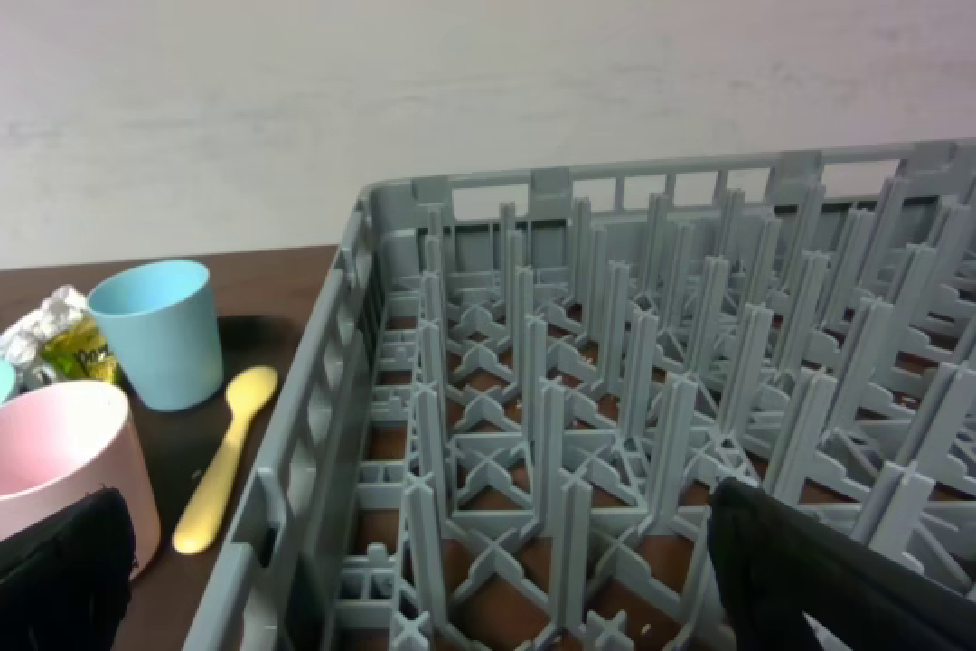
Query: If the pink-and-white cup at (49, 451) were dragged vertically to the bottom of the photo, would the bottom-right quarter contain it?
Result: No.
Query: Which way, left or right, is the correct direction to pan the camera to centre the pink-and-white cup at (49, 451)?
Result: Left.
